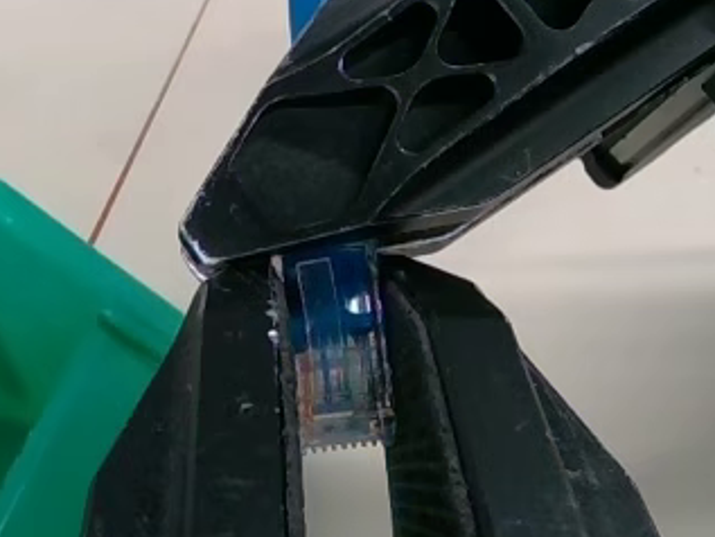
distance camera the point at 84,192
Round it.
33 cm.
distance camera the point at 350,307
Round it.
9 cm.
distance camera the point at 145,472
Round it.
6 cm.
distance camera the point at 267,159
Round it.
9 cm.
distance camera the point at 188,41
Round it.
41 cm.
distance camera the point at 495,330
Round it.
8 cm.
